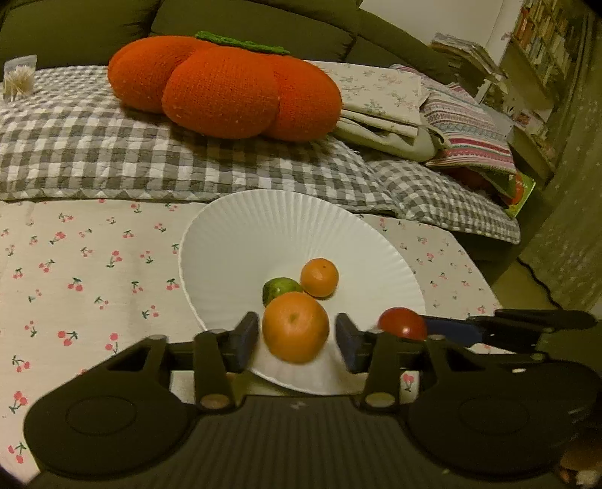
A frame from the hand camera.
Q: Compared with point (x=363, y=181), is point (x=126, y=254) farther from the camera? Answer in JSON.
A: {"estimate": false}
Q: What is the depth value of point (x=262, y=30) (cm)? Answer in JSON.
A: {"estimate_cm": 59.1}
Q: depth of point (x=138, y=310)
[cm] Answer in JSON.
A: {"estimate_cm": 18.1}
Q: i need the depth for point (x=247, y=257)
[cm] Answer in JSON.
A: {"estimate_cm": 24.2}
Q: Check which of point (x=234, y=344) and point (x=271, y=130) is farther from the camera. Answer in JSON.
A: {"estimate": "point (x=271, y=130)"}
